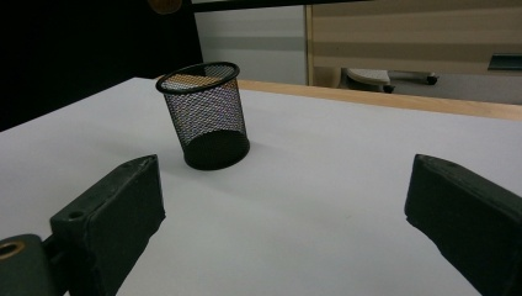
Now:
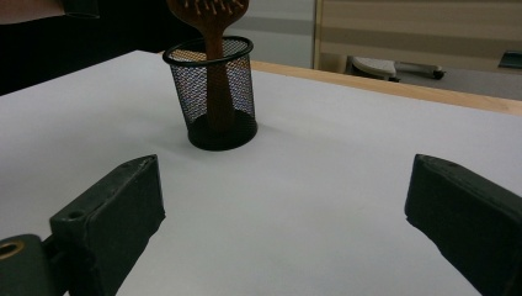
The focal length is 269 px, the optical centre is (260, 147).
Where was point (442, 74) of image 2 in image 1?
[435, 80]
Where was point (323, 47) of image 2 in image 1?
[316, 61]
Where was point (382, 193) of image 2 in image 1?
[369, 201]
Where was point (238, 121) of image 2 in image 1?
[230, 141]
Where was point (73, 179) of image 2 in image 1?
hidden
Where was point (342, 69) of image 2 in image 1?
[337, 82]
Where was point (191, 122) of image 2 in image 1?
[186, 144]
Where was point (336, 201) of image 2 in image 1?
[326, 212]
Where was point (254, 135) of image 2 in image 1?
[246, 152]
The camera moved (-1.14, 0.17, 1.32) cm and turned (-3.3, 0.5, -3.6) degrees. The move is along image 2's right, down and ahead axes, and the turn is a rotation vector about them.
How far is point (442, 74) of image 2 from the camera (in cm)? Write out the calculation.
In image 1: (435, 80)
Lens distortion: small
With the camera's turn undone = (435, 80) rotated by (3.3, -0.5, 3.6) degrees = (439, 75)
Shift in x = 439 - 442 = -3 px, too small to triangulate
Depth by eye ~ 183.5 cm
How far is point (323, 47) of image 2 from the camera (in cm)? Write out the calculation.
In image 1: (316, 61)
Lens distortion: small
With the camera's turn undone = (316, 61) rotated by (3.3, -0.5, 3.6) degrees = (321, 47)
Shift in x = 321 - 323 = -2 px, too small to triangulate
Depth by eye ~ 146.8 cm
